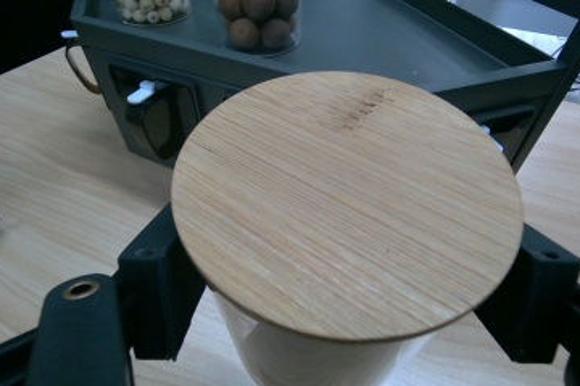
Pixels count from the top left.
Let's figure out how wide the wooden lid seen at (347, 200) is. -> 65mm
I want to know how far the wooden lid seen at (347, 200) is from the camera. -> 67mm
